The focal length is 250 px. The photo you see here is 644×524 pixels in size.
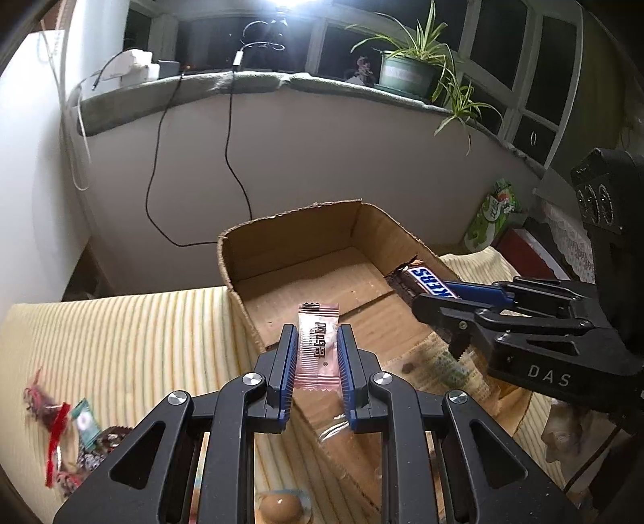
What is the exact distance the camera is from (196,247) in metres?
0.525

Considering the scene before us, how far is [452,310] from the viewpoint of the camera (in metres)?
0.124

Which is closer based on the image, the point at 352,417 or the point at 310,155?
the point at 352,417

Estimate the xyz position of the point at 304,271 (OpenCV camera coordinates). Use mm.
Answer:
(-14, 4, 259)

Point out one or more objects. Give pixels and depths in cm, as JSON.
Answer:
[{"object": "pink candy wrapper", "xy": [318, 343], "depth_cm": 12.1}]

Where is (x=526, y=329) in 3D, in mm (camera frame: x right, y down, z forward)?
(93, 27, 79)

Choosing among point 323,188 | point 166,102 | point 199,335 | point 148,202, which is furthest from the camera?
point 323,188

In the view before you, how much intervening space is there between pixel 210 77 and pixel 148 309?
1.263 feet

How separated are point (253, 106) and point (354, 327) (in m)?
0.401

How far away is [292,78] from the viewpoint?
34.5cm

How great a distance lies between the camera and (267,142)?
0.424 meters

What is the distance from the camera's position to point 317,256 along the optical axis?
0.908ft

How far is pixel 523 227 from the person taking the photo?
2.289 ft

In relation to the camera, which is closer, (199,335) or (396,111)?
(199,335)

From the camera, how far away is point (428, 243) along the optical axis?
79.0cm

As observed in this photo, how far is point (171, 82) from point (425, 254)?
48.1 centimetres

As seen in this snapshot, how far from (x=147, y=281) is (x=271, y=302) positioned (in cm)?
51.8

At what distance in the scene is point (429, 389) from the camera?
0.147 metres
